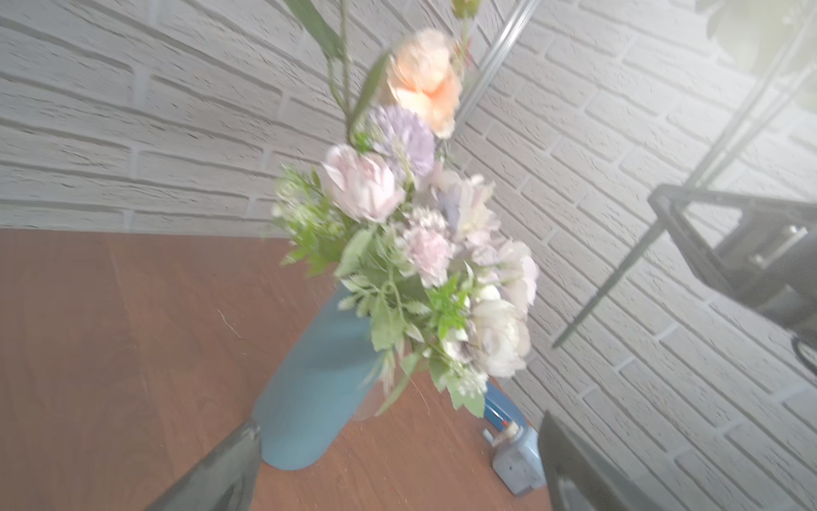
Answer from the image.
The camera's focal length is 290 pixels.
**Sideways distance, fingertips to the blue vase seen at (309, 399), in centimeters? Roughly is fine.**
My estimate is 8 cm to the left.

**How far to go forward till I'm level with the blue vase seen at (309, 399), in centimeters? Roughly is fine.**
Approx. 13 cm.

